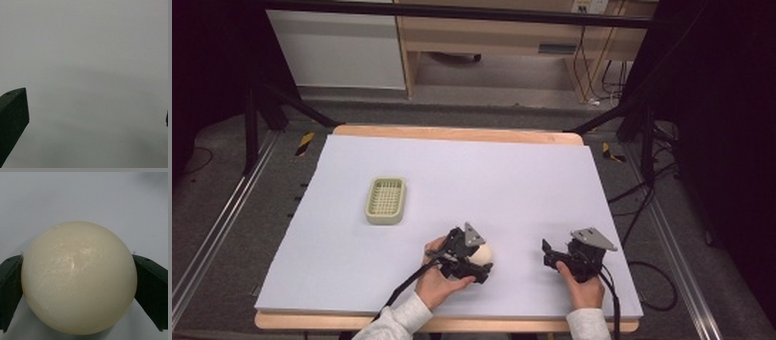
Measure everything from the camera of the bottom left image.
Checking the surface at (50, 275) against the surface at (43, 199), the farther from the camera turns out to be the surface at (43, 199).
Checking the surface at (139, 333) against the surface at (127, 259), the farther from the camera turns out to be the surface at (139, 333).
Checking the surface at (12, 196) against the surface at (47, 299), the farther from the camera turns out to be the surface at (12, 196).
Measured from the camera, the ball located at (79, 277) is 7 centimeters away.
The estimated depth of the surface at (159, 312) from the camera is 8 centimeters.
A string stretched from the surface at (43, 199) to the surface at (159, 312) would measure 13 centimeters.
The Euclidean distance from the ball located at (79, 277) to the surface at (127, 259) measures 3 centimeters.
